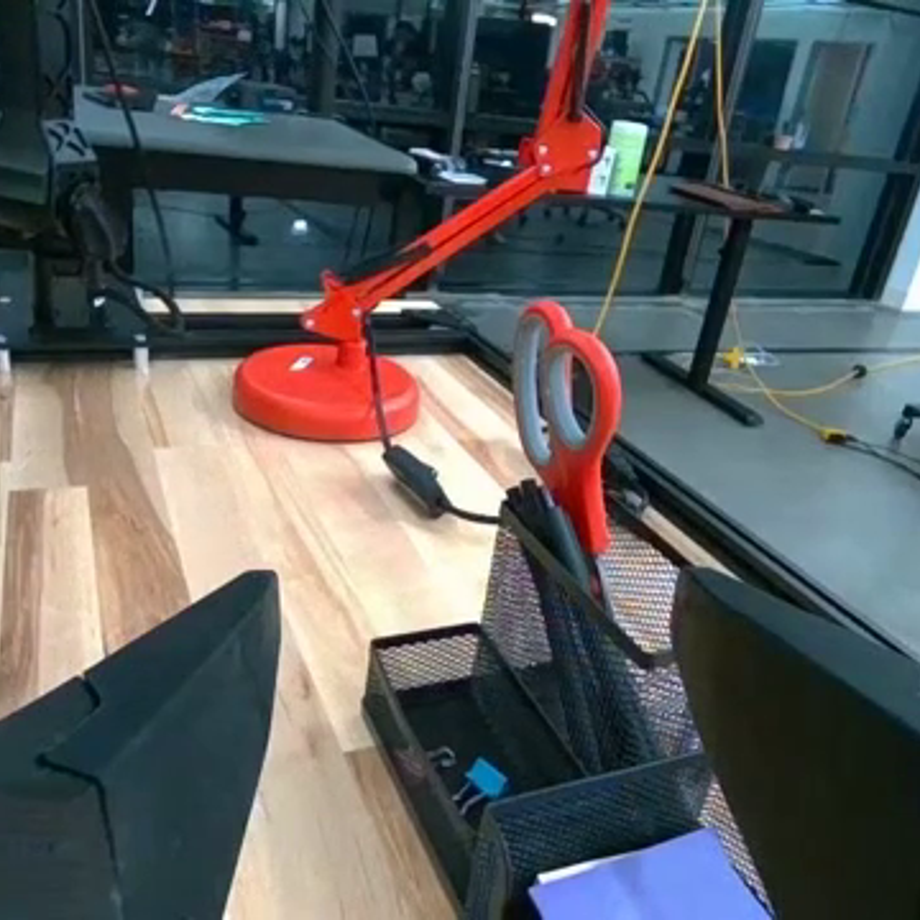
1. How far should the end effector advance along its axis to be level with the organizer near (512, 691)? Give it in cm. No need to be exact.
Around 21 centimeters to go.
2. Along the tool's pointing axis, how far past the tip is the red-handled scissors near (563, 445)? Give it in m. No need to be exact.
Looks like 0.23 meters.
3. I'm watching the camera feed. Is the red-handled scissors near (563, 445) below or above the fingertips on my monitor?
In the picture, the red-handled scissors near (563, 445) is above the fingertips.
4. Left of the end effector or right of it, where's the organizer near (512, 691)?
For the organizer near (512, 691), it's right.
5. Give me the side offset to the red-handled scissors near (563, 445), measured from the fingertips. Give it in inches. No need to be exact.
My estimate is 2 inches right.
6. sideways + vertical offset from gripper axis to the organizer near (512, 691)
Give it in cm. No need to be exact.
The gripper should go 3 centimeters right and 17 centimeters down.
